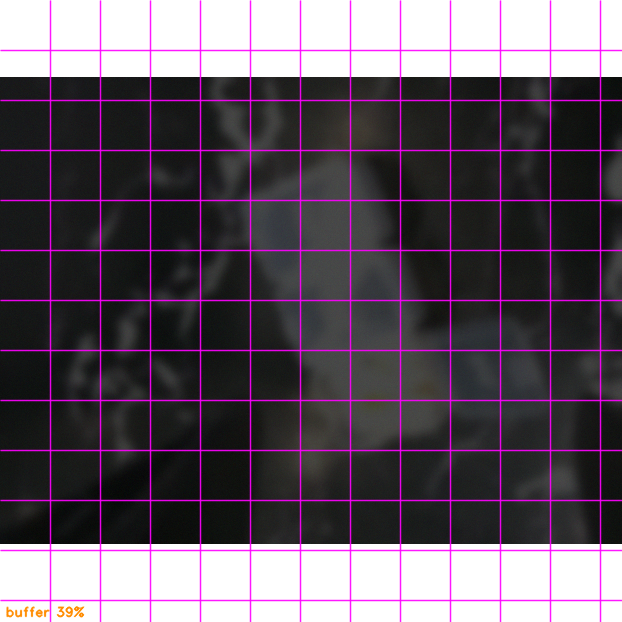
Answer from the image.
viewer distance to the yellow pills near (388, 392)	25.5 cm.
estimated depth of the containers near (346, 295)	24.8 cm.
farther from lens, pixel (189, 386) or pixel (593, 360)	Pixel (189, 386).
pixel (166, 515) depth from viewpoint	9.7 cm.
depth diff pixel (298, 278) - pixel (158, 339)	-5.1 cm.
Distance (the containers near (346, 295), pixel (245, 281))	5.0 cm.
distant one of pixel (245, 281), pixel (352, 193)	Pixel (245, 281).
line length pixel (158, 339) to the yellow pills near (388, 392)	9.3 cm.
